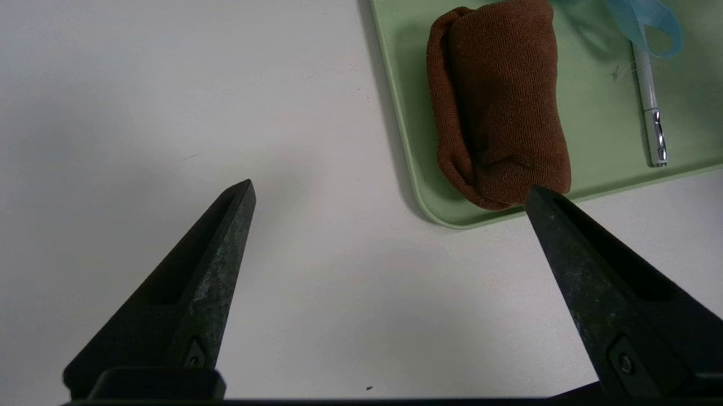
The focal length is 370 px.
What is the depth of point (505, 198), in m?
0.225
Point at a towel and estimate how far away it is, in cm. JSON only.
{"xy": [496, 113], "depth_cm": 21.7}
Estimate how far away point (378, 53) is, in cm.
27.0
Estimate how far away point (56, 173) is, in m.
0.238
